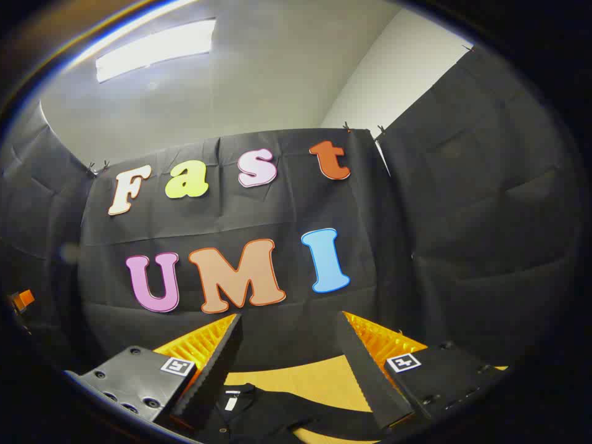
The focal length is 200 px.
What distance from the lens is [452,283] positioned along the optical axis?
710mm

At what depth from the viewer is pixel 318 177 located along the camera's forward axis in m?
1.052

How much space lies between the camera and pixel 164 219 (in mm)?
801

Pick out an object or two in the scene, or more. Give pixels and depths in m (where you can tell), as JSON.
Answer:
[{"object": "yellow wooden table", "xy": [319, 376], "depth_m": 0.529}, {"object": "black garment", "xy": [263, 416]}]

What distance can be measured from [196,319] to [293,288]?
0.435m

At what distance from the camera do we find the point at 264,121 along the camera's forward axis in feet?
8.634

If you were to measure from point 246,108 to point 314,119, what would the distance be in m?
1.083

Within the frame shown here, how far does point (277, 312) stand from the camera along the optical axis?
73.7 cm

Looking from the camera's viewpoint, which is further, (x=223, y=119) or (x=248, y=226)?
(x=223, y=119)

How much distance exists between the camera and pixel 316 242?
89.4 cm

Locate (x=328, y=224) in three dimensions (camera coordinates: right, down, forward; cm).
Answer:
(15.3, 0.8, 94.9)

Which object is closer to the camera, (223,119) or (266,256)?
(266,256)

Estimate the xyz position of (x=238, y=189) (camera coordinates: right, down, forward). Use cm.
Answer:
(-26.9, -18.1, 93.9)

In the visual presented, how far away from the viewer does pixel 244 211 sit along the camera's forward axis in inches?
35.18

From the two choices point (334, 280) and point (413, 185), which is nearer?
point (334, 280)

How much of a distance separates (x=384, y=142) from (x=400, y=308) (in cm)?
120.5

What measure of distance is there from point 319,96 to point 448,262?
108.40 inches

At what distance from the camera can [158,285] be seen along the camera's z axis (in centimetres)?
67.1
